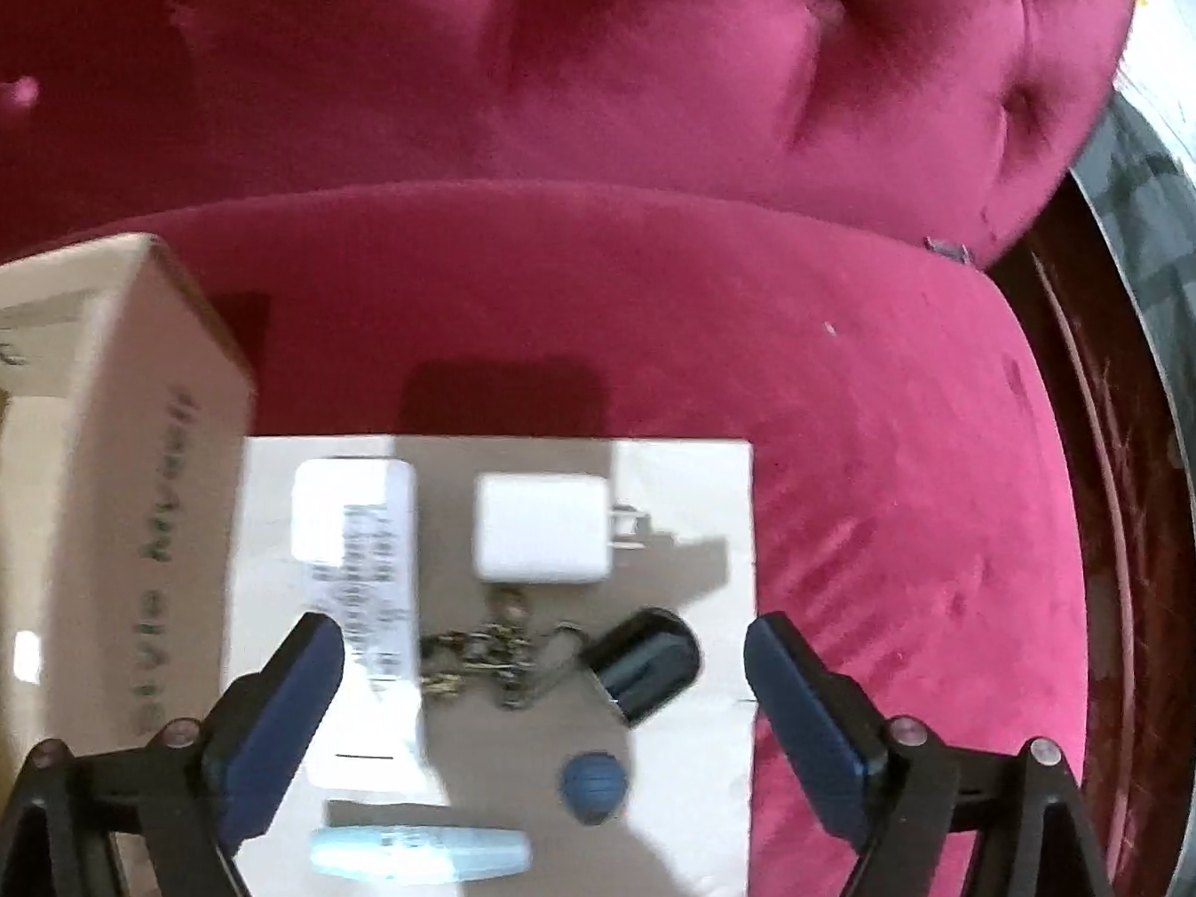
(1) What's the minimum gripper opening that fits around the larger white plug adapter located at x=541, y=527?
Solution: 2 inches
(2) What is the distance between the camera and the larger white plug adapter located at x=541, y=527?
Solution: 8 inches
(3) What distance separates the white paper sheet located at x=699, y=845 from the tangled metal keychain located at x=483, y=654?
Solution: 5 inches
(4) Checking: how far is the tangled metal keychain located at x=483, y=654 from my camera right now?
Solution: 8 inches
